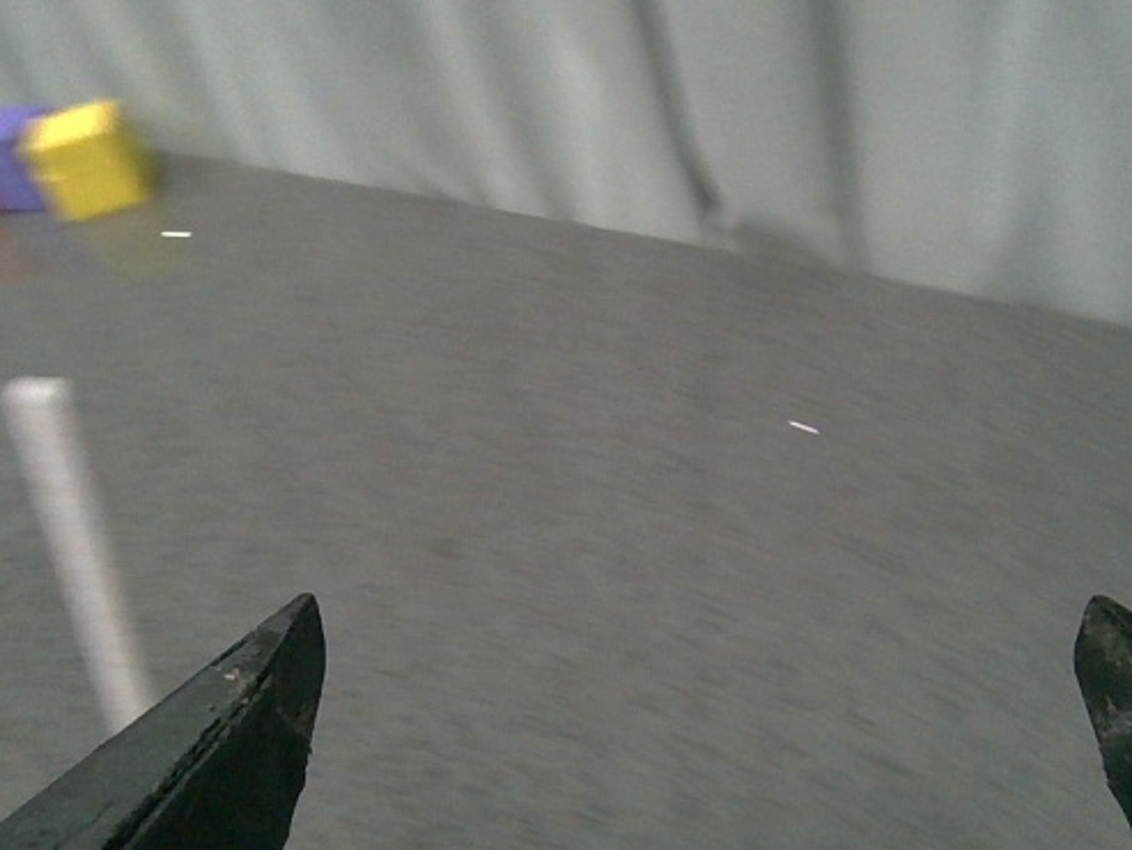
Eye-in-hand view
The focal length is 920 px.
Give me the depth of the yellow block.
68.8 cm
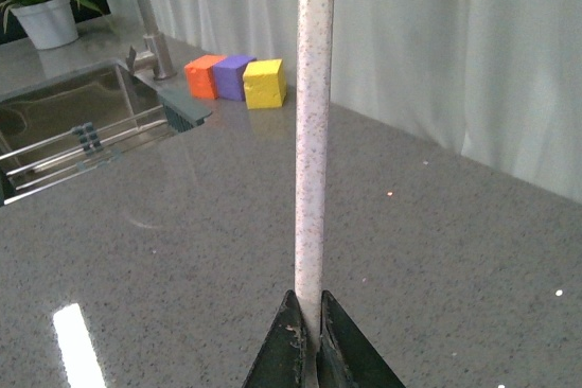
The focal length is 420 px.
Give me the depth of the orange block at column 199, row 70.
77.8 cm
